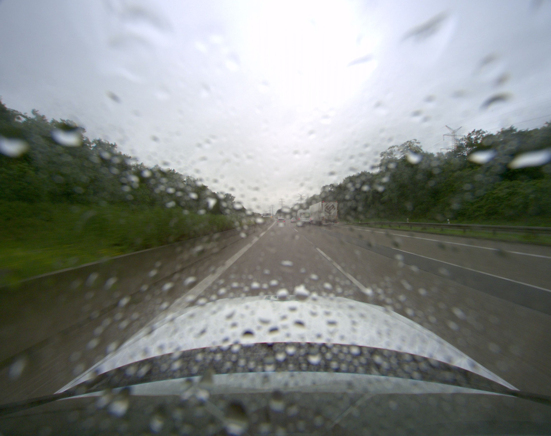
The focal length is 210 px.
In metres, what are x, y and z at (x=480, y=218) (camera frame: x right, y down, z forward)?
(27.14, 0.30, 27.78)

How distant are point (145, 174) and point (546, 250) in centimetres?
7551

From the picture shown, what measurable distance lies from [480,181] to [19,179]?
65868 mm

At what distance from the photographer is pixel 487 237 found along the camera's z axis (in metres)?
12.2

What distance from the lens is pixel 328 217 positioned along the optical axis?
31891 millimetres

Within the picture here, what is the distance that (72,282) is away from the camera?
3.05 meters

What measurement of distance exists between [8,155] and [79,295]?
41335mm

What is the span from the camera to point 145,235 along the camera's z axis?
5.36 m

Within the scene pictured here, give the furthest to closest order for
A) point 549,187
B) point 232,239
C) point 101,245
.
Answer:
point 549,187 → point 232,239 → point 101,245

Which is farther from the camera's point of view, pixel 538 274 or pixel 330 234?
pixel 330 234

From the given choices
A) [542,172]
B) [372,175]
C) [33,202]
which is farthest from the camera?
[372,175]

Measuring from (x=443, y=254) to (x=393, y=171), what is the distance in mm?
42651

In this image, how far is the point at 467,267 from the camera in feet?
19.8

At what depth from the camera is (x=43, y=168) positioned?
102 ft

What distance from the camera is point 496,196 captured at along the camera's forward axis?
1048 inches

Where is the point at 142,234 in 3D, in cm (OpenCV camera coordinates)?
(-352, 46, 531)

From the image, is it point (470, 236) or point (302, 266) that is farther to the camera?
point (470, 236)

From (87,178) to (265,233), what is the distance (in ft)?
118

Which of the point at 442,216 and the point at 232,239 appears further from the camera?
the point at 442,216

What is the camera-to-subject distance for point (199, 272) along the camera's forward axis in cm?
583

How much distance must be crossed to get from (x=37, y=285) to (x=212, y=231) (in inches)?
286

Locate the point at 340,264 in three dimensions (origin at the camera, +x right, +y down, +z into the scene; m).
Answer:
(1.94, 1.49, 6.55)

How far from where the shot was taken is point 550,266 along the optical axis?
5.91 m
